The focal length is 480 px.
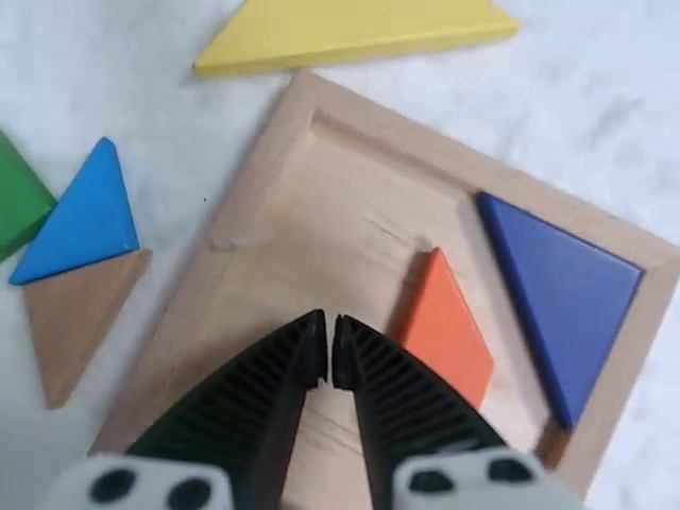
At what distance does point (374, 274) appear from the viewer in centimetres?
13.3

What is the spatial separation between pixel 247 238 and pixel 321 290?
1.00 inches

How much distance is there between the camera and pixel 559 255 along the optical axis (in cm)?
13.0

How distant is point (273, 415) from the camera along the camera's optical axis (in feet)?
0.297

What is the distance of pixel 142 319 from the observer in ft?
0.433

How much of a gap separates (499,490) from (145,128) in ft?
0.414

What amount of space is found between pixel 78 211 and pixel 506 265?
11.6 centimetres

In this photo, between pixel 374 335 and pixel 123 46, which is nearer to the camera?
pixel 374 335

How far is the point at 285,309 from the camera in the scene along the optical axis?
0.132m

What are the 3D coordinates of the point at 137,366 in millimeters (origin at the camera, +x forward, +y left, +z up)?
(129, 57, -30)

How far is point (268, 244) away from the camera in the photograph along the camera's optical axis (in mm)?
133

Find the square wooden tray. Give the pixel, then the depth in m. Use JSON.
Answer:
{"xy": [253, 191], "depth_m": 0.135}

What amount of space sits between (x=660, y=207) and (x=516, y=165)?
0.140 ft

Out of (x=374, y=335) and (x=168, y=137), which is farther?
(x=168, y=137)

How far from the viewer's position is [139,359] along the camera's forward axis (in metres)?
0.131

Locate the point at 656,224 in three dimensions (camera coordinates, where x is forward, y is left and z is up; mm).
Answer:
(137, -87, 9)

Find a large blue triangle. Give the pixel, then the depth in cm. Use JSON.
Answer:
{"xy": [563, 288], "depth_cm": 12.9}

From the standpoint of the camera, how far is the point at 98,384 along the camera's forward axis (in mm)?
129
